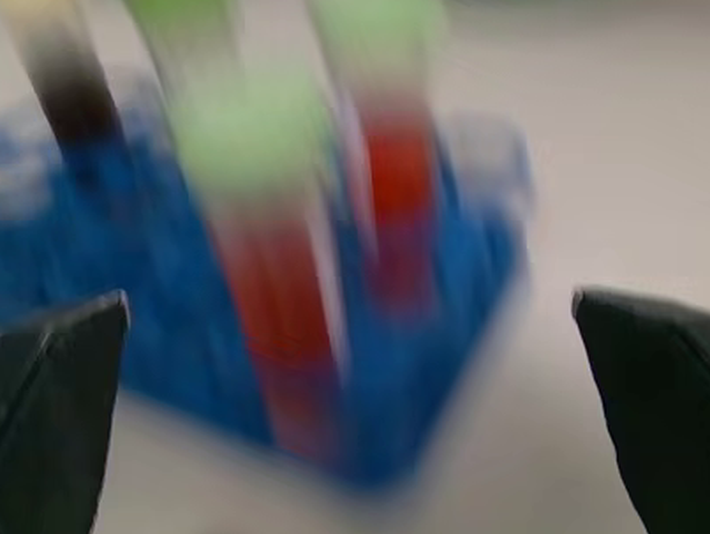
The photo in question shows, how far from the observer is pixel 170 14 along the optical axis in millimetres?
205

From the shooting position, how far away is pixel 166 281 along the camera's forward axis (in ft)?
0.692

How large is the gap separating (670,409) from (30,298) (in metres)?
0.202

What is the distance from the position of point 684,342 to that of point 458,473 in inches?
5.00

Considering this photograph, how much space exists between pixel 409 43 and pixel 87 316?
0.403ft

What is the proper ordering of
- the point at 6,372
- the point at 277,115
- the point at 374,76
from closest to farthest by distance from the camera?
the point at 6,372 < the point at 277,115 < the point at 374,76

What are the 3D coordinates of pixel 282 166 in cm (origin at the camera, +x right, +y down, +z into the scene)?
(-1.4, -2.0, 13.7)

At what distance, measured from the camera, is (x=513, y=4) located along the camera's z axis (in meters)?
0.428

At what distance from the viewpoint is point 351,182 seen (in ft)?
0.697

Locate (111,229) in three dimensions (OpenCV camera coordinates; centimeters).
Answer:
(-8.4, -1.3, 23.6)

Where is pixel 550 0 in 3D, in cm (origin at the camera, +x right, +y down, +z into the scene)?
(11.4, -15.6, 42.7)

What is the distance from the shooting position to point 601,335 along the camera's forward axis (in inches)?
3.95

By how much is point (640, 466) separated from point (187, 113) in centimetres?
10.1

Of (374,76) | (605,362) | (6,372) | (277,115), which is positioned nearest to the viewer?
(6,372)

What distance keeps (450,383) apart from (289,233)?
0.288 feet

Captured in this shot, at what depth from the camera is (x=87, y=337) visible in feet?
0.283

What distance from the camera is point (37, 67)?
9.91 inches

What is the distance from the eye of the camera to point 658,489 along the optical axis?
8.5cm

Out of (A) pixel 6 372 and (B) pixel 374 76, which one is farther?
(B) pixel 374 76

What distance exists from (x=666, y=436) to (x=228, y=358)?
0.127 metres

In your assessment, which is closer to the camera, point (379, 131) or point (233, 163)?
point (233, 163)

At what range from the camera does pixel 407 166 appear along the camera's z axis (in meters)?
0.208

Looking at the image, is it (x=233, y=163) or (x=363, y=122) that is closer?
(x=233, y=163)
